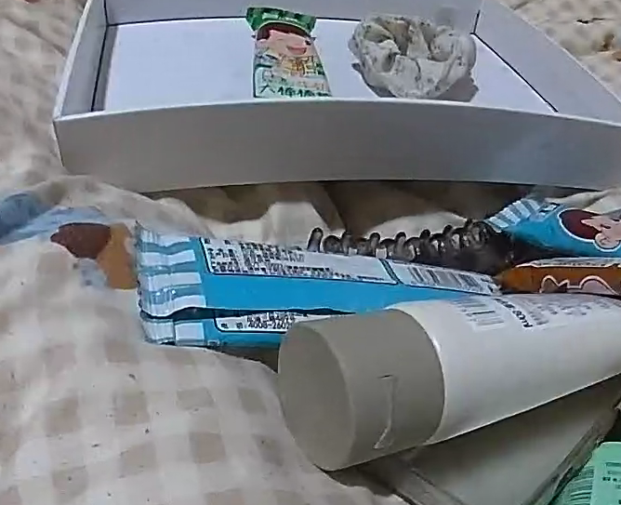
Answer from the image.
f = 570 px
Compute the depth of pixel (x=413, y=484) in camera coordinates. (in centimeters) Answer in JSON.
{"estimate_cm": 12}
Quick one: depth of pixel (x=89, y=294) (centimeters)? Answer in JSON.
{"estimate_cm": 13}
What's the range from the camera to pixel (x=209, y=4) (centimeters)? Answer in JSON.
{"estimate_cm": 36}
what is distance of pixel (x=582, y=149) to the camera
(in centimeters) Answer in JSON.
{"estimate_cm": 25}
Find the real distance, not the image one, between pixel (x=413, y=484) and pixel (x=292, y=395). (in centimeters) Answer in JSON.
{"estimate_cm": 3}
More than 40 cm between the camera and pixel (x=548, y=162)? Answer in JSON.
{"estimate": false}
